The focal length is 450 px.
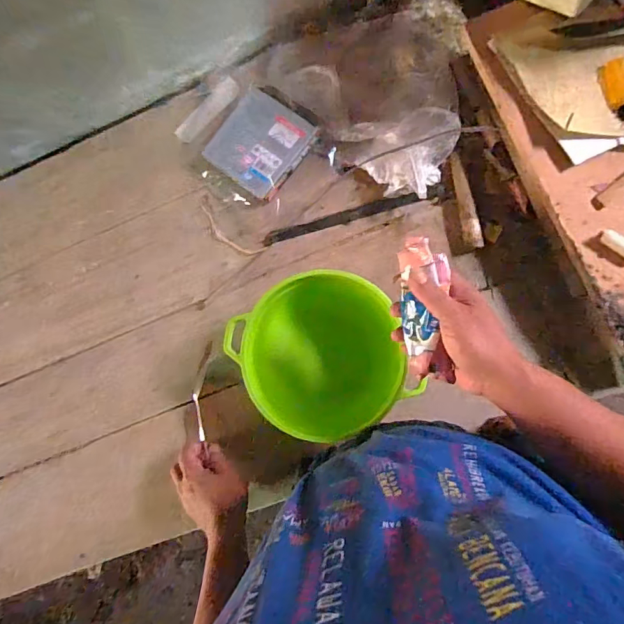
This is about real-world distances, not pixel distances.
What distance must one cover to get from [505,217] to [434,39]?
283 mm

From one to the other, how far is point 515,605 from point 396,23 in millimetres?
730

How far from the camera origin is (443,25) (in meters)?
0.648

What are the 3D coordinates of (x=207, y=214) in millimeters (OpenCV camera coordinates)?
(-169, -158, 718)

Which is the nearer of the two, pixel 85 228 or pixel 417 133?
pixel 417 133

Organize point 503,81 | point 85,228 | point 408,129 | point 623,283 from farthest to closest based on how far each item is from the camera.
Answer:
point 85,228, point 408,129, point 503,81, point 623,283

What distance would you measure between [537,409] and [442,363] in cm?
9.6

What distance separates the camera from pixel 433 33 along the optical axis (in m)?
0.652

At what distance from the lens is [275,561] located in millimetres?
324

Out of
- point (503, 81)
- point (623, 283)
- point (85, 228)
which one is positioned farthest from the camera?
point (85, 228)

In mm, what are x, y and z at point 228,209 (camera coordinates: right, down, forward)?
(-133, -163, 709)

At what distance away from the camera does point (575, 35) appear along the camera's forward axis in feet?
1.883

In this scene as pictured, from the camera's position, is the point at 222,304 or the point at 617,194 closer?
the point at 617,194

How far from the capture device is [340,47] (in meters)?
0.683

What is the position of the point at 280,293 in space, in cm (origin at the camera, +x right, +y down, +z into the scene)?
(-4.1, -2.4, 58.2)

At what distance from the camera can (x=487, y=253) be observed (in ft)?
2.089

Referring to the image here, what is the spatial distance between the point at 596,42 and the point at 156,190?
25.86 inches

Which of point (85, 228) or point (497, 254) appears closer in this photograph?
point (497, 254)

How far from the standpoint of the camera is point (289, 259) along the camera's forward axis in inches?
27.21

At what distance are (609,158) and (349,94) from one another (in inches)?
14.29

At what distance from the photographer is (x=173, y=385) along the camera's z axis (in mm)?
688

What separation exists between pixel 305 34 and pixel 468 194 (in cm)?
36.7

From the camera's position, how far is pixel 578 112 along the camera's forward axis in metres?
0.552
